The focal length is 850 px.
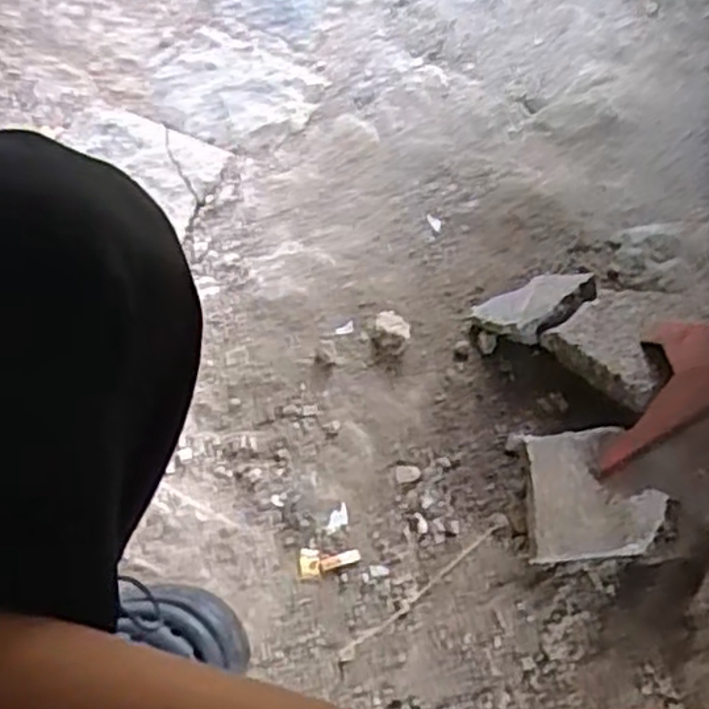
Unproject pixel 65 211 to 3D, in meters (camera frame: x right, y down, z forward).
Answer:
(-0.096, -0.048, 0.282)

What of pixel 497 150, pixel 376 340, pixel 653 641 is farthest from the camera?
pixel 497 150

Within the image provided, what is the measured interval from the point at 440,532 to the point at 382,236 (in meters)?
0.300

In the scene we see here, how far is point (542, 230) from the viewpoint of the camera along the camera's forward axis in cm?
85.1

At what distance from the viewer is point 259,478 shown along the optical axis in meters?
0.717

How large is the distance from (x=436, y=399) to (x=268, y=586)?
0.697 ft

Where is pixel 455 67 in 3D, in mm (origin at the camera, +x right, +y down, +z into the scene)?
(117, -330, 952)

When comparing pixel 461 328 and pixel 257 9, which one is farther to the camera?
pixel 257 9

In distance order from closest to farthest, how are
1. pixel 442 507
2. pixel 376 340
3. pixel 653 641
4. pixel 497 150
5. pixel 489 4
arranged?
1. pixel 653 641
2. pixel 442 507
3. pixel 376 340
4. pixel 497 150
5. pixel 489 4

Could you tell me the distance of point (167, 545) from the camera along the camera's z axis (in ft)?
2.237

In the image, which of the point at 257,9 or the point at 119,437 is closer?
the point at 119,437

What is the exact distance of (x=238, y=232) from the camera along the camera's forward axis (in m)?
0.842

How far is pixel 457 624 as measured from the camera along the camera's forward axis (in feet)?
2.168

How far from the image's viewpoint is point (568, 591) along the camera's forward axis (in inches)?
26.33

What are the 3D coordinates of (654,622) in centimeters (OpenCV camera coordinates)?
(22.3, 19.8, 64.7)

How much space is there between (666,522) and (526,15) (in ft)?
2.049

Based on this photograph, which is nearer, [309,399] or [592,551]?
[592,551]

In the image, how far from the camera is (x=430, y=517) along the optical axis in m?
0.704

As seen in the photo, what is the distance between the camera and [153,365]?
0.980 feet

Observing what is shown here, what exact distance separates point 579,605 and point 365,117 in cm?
54.0

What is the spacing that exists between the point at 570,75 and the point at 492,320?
1.203 feet

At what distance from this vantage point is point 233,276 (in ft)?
2.665

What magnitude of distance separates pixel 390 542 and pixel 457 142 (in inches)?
17.21
